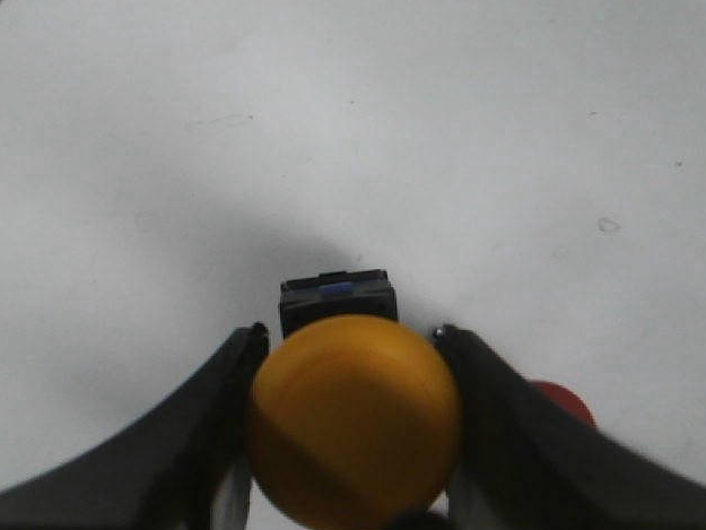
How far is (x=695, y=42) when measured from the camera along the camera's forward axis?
0.752 feet

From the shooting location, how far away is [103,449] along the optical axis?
0.249 ft

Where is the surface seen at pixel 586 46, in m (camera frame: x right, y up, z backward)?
(0.095, 0.088, -0.222)

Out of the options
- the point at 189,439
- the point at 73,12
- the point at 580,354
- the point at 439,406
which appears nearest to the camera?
the point at 189,439

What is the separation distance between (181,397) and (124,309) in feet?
0.410

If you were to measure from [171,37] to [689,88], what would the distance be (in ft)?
0.687

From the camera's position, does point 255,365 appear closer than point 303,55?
Yes

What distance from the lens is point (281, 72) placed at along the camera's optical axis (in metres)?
0.206

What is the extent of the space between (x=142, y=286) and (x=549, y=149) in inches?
6.58

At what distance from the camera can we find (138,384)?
0.208 metres

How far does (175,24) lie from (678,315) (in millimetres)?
233

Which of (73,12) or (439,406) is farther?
(73,12)

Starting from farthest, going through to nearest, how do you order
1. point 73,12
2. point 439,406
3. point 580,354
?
point 580,354, point 73,12, point 439,406

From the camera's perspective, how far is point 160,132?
201 mm

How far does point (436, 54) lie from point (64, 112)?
5.46 inches

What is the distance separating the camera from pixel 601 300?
9.16 inches

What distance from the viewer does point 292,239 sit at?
0.211 meters

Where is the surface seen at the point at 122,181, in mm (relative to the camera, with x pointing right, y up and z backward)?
(-84, 30, -201)

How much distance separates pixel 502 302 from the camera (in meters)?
0.226

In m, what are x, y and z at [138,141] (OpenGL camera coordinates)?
(-0.078, 0.045, -0.200)

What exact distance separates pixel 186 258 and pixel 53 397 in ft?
0.223

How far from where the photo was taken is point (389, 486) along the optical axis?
0.328 feet

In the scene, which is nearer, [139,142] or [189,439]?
[189,439]
